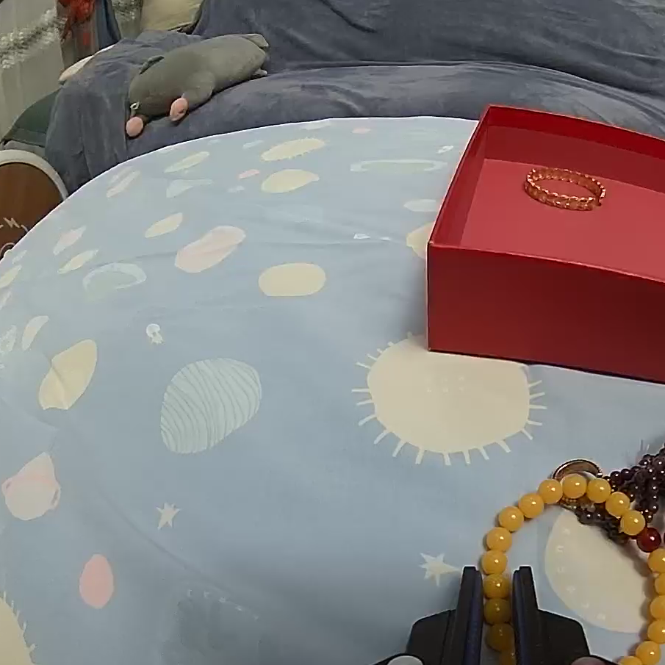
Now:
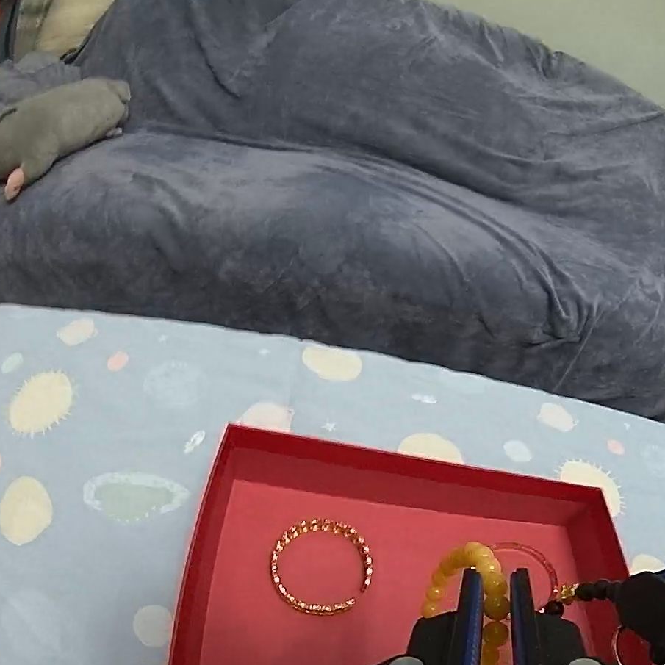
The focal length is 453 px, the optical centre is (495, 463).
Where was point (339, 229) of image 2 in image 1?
[506, 104]
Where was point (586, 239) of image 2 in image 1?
out of view
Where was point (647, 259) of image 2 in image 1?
out of view
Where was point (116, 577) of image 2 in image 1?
[388, 191]
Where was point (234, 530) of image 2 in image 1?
[491, 173]
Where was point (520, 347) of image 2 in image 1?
out of view
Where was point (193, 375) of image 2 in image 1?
[432, 131]
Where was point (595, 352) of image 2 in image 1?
out of view
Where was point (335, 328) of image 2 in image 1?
hidden
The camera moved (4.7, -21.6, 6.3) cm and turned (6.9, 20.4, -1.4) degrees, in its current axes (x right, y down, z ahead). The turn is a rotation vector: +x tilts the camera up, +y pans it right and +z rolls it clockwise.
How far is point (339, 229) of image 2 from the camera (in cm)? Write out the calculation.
Same point in image 1: (506, 104)
Lens distortion: too large to triangulate
Depth by eye ≈ 64.3 cm
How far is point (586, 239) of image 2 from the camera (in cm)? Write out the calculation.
Same point in image 1: out of view, so can't triangulate
Depth by eye ≈ 100.3 cm
